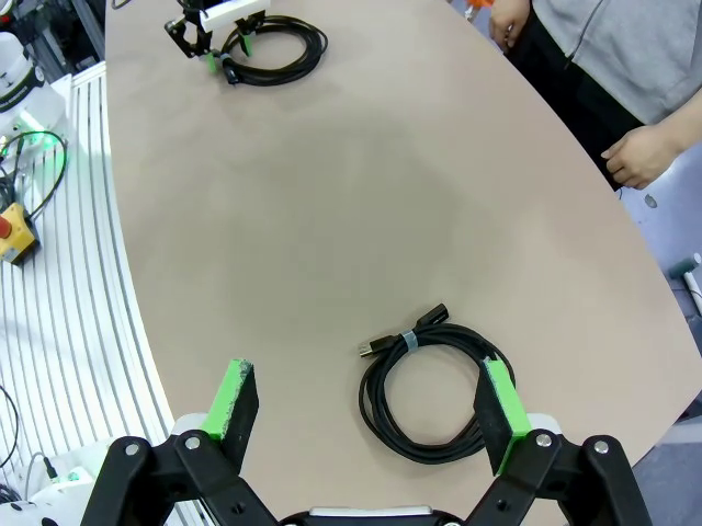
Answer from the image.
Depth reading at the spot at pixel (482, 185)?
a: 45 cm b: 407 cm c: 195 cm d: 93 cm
a

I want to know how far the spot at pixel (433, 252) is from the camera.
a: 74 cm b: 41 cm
b

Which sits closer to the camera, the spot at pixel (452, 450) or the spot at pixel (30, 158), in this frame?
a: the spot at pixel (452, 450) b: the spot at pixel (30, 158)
a

